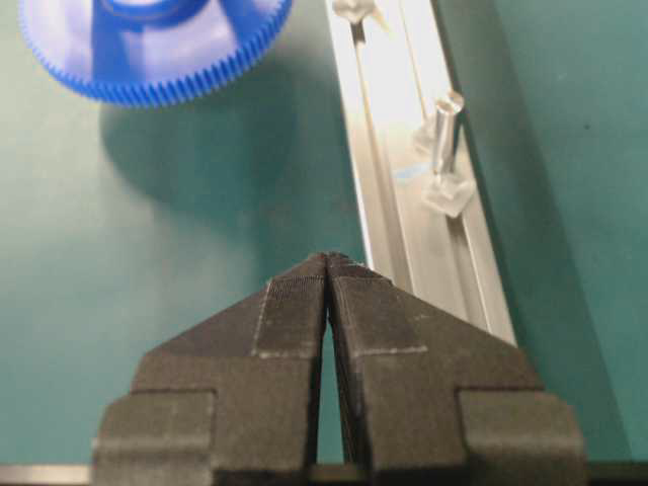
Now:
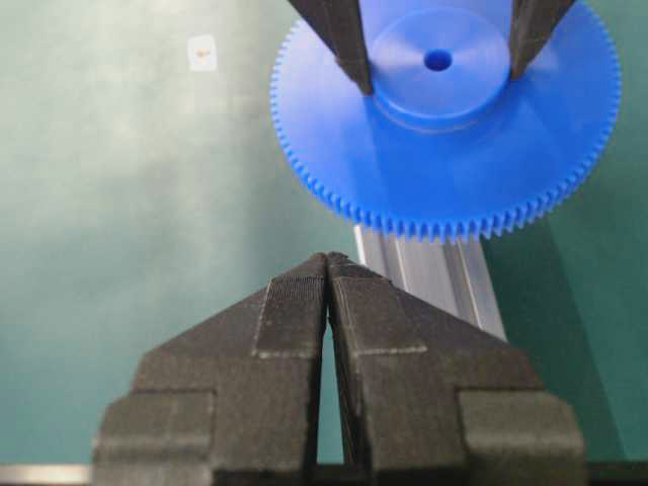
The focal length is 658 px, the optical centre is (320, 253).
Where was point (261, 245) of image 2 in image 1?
[266, 254]
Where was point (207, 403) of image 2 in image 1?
on the gripper
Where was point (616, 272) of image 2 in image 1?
[635, 290]
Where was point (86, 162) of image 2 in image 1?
[83, 161]
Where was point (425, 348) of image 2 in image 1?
on the gripper
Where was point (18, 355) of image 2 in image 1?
[16, 367]
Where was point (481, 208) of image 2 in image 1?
moved
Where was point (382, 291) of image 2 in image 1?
on the gripper
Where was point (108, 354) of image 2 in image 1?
[109, 368]
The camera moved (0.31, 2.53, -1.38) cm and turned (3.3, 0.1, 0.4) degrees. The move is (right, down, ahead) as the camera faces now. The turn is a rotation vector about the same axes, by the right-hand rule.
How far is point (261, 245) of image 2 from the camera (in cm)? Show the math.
In image 1: (266, 254)
Lens distortion: small
Corrected for the turn = (266, 254) rotated by (-3.3, -0.1, -0.4) degrees = (265, 292)
Shift in y = 292 - 245 = 47 px
Pixels from centre = 292 - 253 = 39 px
Depth = (focal length × move down - pixels from centre × move ahead) / shift = (658 × 2.53 - 39 × (-1.38)) / 47 = (1664.74 - (-53.82)) / 47 = 1718.56 / 47 = 36.6 cm
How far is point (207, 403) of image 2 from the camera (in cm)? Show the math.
In image 1: it moves with the camera, so can't triangulate
Depth by eye ≈ 8.2 cm
